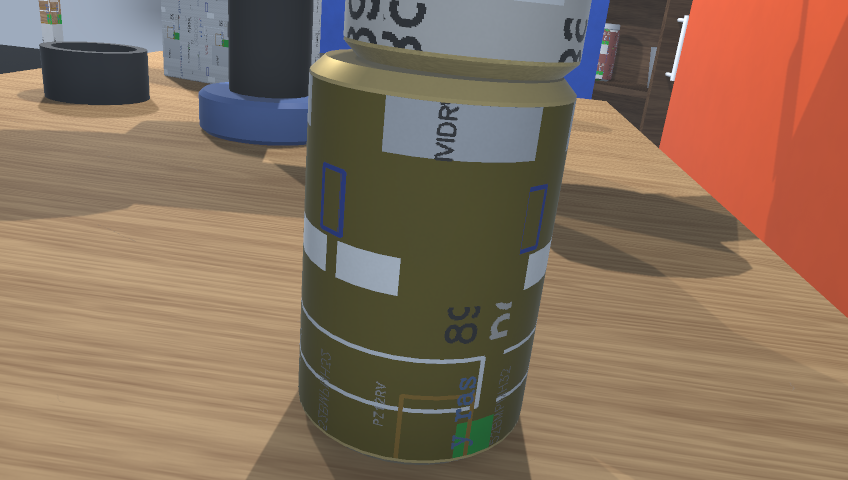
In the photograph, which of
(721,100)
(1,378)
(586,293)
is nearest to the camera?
(1,378)

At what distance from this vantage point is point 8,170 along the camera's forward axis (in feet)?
1.334

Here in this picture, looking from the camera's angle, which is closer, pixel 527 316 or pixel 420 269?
pixel 420 269

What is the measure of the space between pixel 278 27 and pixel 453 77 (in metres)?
0.412

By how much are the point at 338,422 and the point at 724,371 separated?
0.526ft

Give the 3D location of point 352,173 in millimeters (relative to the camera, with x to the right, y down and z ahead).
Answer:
(-18, -16, 161)

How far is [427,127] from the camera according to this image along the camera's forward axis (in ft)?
0.494

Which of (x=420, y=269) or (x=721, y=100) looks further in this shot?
(x=721, y=100)

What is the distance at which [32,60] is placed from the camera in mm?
4792

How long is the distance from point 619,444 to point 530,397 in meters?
0.034

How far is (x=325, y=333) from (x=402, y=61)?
3.02 inches

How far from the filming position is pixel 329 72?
0.162 metres

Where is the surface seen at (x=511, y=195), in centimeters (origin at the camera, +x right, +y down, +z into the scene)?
(2.2, -1.1, 16.1)

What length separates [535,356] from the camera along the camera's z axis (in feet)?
0.835

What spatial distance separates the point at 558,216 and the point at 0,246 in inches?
12.31

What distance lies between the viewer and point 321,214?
0.567 ft

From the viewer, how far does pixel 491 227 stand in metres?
0.162

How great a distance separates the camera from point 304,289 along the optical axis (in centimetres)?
19.1

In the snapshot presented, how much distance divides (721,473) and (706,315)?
120 millimetres

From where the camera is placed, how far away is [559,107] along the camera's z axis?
0.162 m

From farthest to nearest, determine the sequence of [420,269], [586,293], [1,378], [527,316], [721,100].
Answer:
1. [721,100]
2. [586,293]
3. [1,378]
4. [527,316]
5. [420,269]

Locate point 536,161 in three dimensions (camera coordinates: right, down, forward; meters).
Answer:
(0.028, -0.020, 0.162)

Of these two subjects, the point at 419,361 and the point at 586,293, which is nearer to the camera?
the point at 419,361
